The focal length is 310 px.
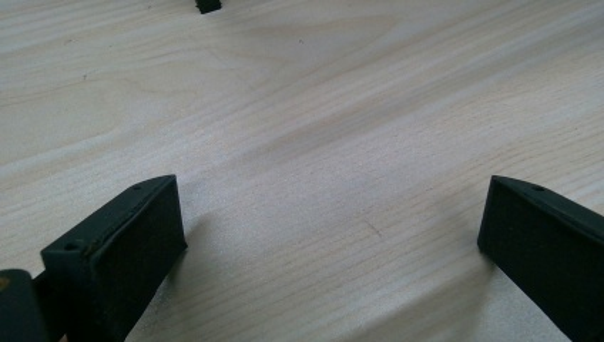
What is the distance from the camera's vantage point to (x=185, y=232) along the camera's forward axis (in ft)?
0.35

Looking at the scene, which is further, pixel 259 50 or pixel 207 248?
pixel 259 50

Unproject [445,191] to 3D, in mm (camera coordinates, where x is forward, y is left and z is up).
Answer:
(116, -54, -8)

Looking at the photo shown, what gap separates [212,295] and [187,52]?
116 millimetres

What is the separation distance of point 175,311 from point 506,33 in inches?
7.76

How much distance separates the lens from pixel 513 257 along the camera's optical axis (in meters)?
0.08

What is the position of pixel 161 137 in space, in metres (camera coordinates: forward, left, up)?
(0.127, 0.058, 0.014)

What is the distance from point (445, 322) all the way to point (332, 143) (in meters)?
0.07

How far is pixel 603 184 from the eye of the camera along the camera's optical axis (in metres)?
0.12

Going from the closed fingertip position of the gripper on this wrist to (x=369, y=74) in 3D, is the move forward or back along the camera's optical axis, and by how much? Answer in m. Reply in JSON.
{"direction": "forward", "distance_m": 0.031}

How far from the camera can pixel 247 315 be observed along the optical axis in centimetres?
9.5

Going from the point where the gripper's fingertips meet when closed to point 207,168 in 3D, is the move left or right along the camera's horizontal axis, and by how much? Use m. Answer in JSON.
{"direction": "left", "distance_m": 0.046}

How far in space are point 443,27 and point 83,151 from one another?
18.0cm

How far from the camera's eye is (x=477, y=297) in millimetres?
98

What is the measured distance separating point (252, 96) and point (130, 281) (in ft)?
0.30

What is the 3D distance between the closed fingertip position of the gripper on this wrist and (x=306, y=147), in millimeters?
22

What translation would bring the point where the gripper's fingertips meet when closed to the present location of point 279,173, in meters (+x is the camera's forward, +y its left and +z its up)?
(0.006, 0.018, 0.007)

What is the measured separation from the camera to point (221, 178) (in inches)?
4.65

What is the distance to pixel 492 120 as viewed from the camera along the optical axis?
0.13m

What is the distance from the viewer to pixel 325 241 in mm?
106

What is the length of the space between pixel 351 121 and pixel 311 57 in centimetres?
4.2

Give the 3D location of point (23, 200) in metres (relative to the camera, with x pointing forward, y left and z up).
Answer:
(0.114, 0.103, -0.011)

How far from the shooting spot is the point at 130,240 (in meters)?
0.07

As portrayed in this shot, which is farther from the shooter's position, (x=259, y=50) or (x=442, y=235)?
(x=259, y=50)
